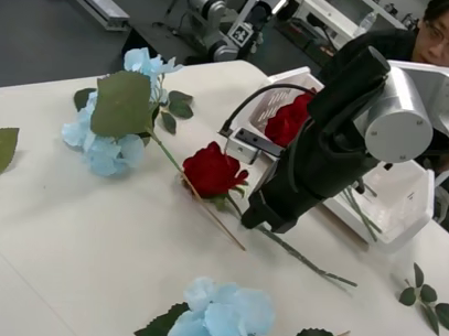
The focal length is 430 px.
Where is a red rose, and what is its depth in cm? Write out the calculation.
Location: (211, 171)
Opposite edges: (200, 149), (229, 191)
Size in the image = sqrt((229 - 200)**2 + (191 - 149)**2) = 51 px
Physical size ~ 7.2 cm
Distance from the camera = focal length * physical size / size in the image = 430 * 7.2 / 51 = 60.7 cm
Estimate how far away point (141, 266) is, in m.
0.456
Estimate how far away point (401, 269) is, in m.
0.777
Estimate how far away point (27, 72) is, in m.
1.939
